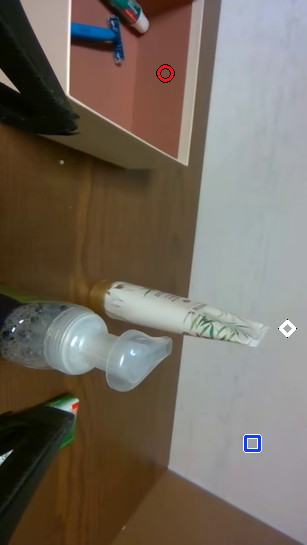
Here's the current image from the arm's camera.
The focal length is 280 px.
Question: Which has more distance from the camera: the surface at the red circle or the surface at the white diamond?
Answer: The surface at the white diamond

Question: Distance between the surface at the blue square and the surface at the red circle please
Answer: Approximately 0.672 m

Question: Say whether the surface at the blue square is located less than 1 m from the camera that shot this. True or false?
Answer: True

